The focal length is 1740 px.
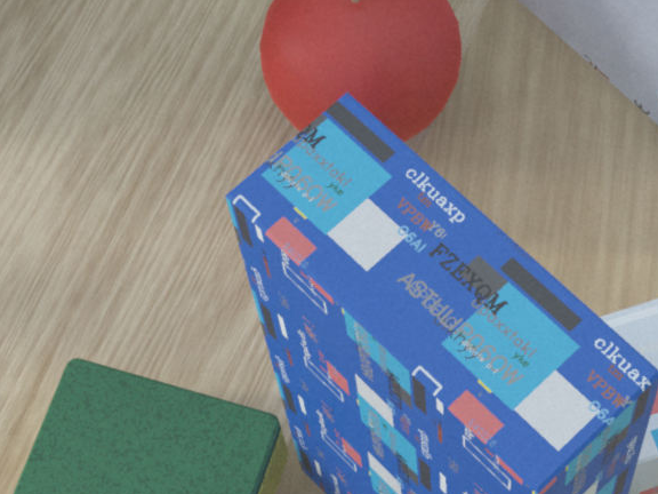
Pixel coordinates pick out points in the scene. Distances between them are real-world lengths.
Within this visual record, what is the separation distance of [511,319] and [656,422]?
6.03 inches

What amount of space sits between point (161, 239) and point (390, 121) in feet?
0.279

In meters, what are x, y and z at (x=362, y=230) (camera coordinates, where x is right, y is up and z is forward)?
(0.007, 0.003, 0.350)

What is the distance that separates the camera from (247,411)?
1.628ft

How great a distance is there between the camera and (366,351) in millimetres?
353

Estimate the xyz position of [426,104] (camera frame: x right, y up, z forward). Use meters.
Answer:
(0.030, 0.043, 0.529)

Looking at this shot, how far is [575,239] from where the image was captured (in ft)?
1.790

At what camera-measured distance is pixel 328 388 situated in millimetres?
407

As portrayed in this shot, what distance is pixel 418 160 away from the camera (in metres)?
0.356

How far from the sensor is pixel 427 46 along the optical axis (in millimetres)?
522

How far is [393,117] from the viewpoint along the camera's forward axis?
0.526 metres

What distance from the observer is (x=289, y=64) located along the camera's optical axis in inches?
20.65

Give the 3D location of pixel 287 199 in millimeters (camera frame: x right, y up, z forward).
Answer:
(-8, 10, 354)

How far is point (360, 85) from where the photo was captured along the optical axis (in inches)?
20.39
